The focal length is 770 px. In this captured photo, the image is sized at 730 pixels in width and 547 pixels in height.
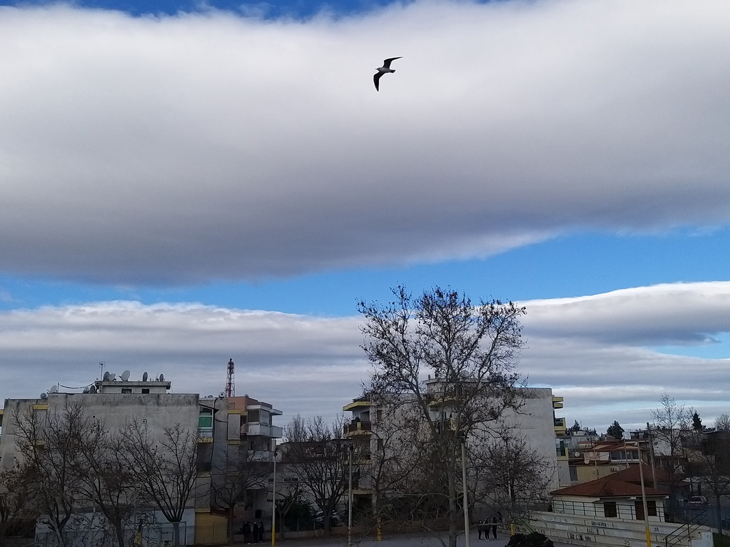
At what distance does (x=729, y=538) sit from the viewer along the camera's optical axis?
141 feet

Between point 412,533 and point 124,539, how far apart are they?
68.2ft

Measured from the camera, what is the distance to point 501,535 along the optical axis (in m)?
54.5

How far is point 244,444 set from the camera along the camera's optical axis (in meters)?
64.4

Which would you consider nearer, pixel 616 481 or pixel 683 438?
pixel 616 481

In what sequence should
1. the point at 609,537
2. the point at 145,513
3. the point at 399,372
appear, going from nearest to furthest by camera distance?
the point at 399,372 → the point at 609,537 → the point at 145,513

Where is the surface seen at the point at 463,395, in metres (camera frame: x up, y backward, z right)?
(-5.45, -34.05, 4.40)

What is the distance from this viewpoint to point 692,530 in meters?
37.6

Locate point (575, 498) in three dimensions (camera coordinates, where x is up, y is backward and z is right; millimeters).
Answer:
(-14832, -50211, 13851)

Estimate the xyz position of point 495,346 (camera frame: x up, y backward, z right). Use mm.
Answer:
(-3297, -34425, 5898)

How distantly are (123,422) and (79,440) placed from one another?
51.7ft

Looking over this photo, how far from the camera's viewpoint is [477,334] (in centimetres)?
3469

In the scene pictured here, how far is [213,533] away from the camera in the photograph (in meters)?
55.9

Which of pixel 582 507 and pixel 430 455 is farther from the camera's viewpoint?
pixel 582 507

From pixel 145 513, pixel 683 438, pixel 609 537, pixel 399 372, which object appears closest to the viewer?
pixel 399 372

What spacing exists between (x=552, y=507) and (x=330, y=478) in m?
17.0

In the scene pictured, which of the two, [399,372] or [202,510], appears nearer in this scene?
[399,372]

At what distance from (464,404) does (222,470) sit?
35230 millimetres

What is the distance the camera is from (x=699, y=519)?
48661 mm

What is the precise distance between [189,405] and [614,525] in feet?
109

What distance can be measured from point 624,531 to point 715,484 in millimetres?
20431

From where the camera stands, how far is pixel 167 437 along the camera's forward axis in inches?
2364

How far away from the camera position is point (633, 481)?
1886 inches
